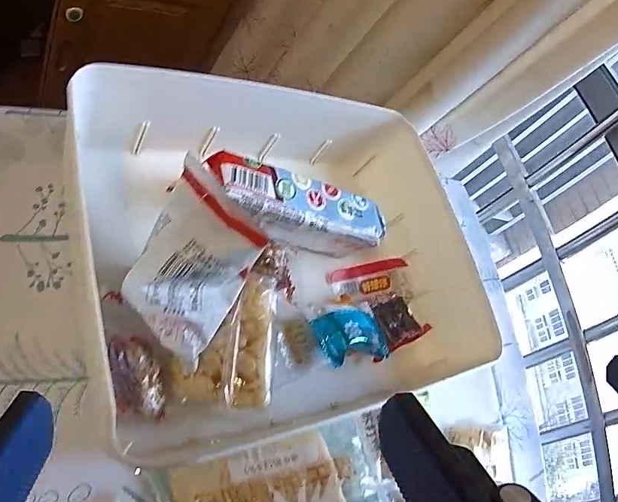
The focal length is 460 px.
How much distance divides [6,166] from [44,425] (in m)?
0.27

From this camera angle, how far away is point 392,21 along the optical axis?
17.55 inches

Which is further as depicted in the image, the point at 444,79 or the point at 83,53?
the point at 83,53

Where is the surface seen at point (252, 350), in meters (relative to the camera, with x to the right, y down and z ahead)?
(-0.034, 0.062, 0.283)

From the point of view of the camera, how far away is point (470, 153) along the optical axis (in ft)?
1.80

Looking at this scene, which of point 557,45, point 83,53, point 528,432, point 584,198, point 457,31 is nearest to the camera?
point 557,45

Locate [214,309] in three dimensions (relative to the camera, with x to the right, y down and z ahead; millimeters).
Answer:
(-52, 32, 252)

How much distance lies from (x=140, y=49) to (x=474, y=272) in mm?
789

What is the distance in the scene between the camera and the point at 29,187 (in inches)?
11.32

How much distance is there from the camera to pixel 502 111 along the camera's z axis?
45.9 cm

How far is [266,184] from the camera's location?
0.33 m

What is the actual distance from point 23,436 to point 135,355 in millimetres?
170

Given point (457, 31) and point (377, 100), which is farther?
point (377, 100)

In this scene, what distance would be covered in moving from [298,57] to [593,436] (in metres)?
0.68

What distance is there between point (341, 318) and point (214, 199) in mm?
136

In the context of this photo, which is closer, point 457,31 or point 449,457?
point 449,457

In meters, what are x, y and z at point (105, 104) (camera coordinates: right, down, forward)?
(-0.137, -0.105, 0.289)

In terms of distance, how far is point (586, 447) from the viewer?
0.52m

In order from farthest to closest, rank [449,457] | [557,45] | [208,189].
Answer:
[557,45] > [208,189] > [449,457]

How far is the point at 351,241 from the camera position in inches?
14.95

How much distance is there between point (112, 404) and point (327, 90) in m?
0.46

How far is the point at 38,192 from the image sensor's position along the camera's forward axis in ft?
0.95

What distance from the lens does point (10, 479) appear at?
0.07 metres
